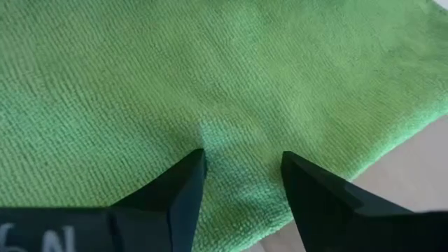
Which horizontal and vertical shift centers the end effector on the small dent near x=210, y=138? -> left by 0.7 inches, then up by 0.5 inches
